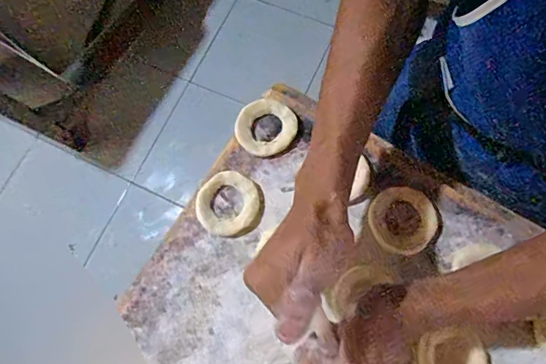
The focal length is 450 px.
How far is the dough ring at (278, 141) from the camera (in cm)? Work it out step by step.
Edges: (233, 127), (298, 127)
Physical size ≈ 7.1 cm
Size in the image = 298 - 233 = 65 px
Distance from the camera = focal length × physical size / size in the image = 450 × 7.1 / 65 = 49.2 cm
